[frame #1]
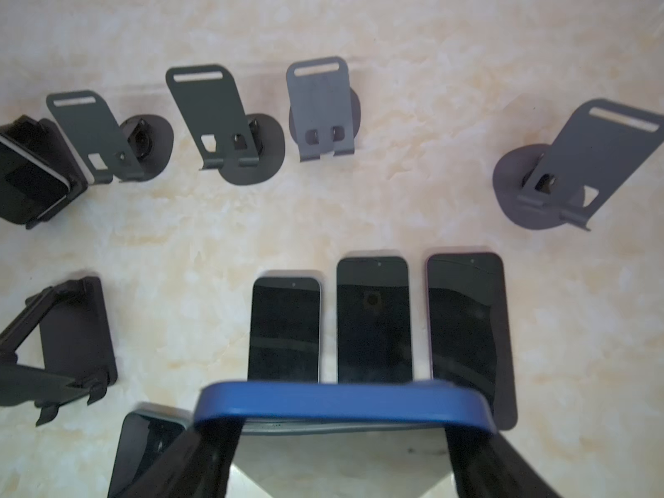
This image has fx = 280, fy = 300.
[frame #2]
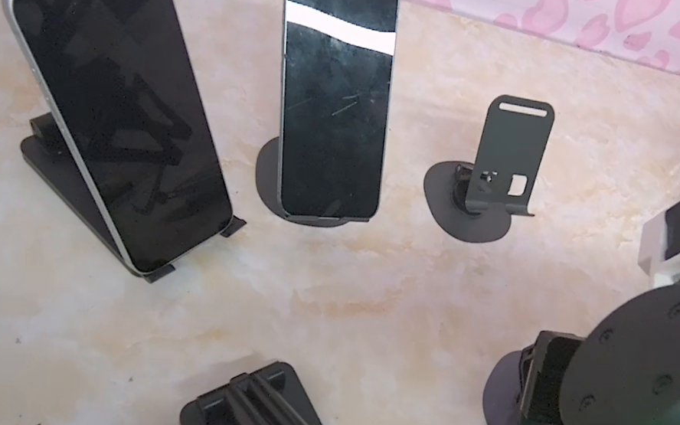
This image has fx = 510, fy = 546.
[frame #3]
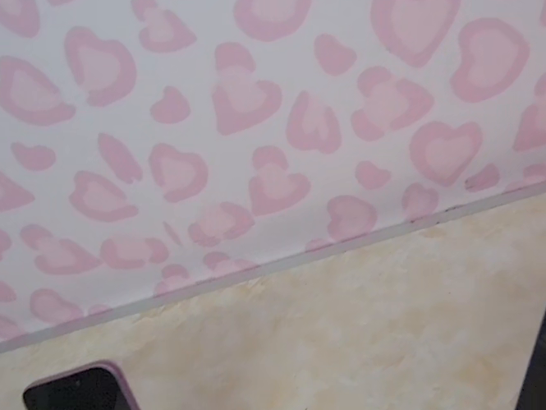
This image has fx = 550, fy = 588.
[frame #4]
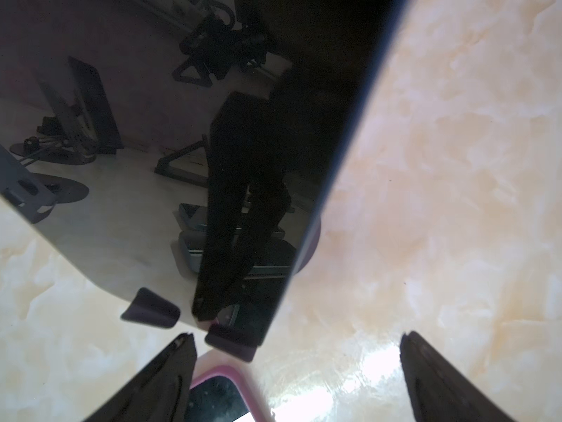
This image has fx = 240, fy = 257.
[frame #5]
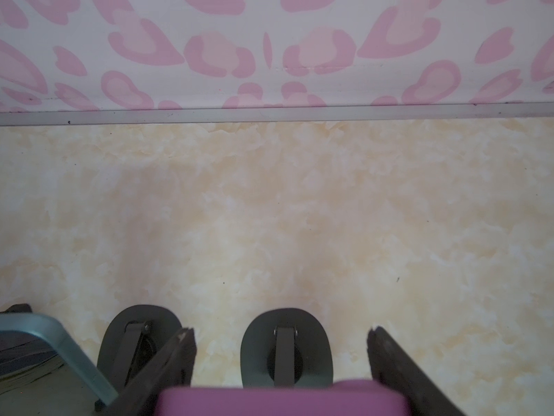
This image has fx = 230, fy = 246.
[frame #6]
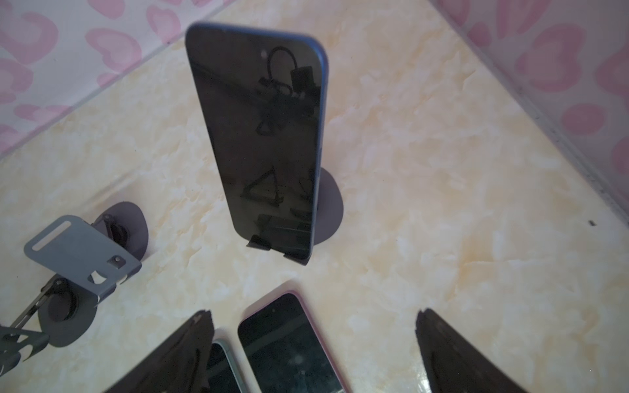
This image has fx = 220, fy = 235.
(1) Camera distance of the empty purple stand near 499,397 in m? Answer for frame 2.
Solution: 0.354 m
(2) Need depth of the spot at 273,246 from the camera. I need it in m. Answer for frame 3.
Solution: 0.640 m
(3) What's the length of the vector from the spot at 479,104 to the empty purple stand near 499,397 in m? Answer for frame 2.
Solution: 0.295 m
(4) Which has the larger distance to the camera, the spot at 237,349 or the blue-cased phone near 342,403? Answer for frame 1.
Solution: the spot at 237,349
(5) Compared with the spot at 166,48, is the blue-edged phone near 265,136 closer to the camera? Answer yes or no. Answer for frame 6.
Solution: yes
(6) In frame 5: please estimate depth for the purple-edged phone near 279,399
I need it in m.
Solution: 0.056 m
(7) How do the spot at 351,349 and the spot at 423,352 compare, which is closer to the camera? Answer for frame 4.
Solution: the spot at 423,352
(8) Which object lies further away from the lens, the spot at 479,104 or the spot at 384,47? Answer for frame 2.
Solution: the spot at 479,104
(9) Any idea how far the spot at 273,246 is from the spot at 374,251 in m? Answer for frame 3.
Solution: 0.125 m
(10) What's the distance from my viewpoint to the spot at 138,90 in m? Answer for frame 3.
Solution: 0.539 m
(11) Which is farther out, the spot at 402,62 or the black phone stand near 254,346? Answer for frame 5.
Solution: the spot at 402,62
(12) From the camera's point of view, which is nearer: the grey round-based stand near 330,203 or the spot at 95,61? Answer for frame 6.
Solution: the grey round-based stand near 330,203
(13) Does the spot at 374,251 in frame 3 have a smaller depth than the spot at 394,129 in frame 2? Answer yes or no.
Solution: no
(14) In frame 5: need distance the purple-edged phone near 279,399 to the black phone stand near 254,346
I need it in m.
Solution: 0.177 m
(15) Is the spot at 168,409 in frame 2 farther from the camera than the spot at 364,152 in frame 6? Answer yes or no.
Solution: yes
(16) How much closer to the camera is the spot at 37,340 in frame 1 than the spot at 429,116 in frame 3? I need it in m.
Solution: 0.217 m
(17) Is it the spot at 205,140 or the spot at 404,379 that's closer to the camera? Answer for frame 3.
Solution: the spot at 404,379
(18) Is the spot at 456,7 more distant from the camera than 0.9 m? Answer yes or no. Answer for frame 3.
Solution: no
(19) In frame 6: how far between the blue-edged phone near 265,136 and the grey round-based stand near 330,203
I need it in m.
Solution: 0.127 m
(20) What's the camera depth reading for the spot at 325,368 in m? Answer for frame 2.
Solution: 0.345 m
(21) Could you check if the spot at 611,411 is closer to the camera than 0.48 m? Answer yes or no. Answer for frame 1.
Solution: yes
